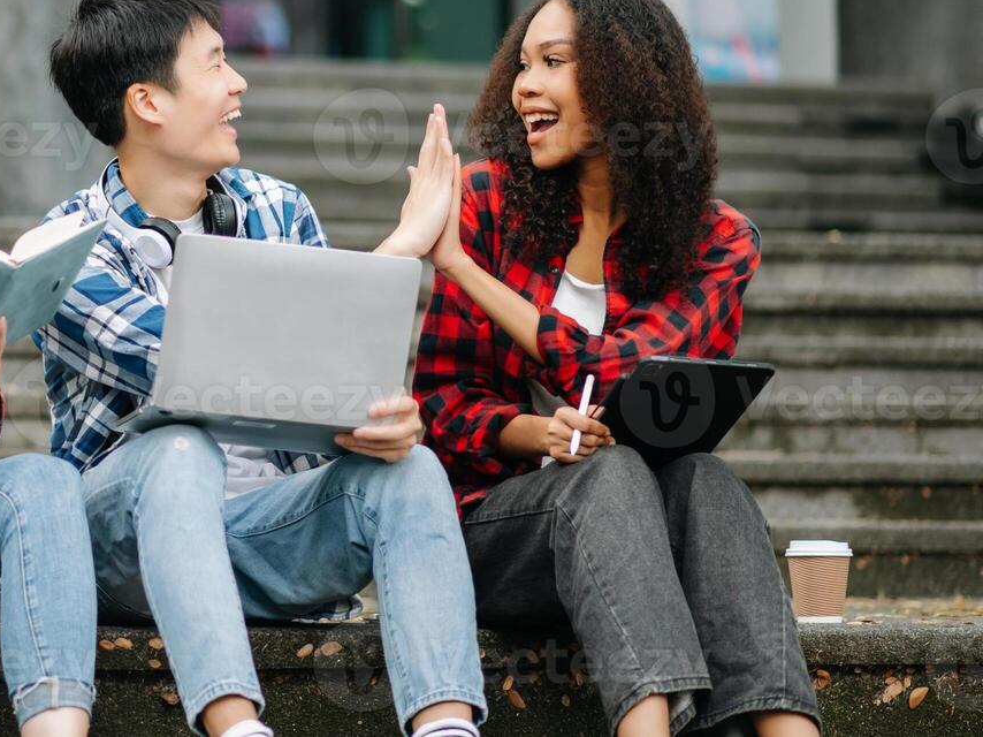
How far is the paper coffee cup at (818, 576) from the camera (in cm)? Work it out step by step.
Opposite edges: (818, 539), (818, 622)
True size ~ 13.1 cm
Apparent size = 622 - 539 = 83 px
Focal length ~ 3800 px
Distance = focal length * true size / apparent size = 3800 * 13.1 / 83 = 599.8 cm
